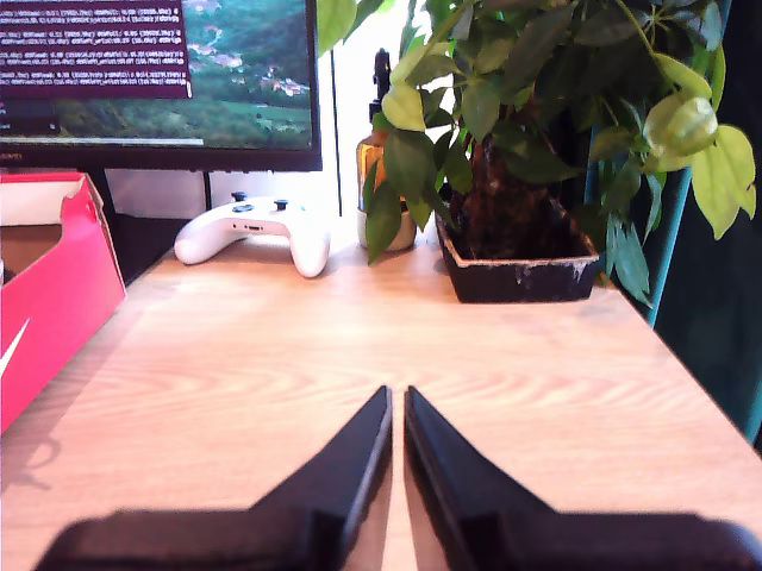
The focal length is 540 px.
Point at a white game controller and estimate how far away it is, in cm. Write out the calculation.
Pixel: (256, 228)
Opposite edges: (184, 225), (330, 241)
Size in pixels = √((330 - 184)² + (241 - 225)²) = 147 px
Physical size ≈ 15.3 cm
Distance from the camera = focal length × physical size / size in pixels = 540 × 15.3 / 147 = 56.2 cm
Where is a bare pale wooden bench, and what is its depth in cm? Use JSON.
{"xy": [358, 356], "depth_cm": 40.7}
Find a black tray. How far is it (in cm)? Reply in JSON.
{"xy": [518, 268], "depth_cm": 45.9}
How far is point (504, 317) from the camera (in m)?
0.46
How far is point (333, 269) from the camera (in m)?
0.54
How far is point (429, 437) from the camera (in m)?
0.10
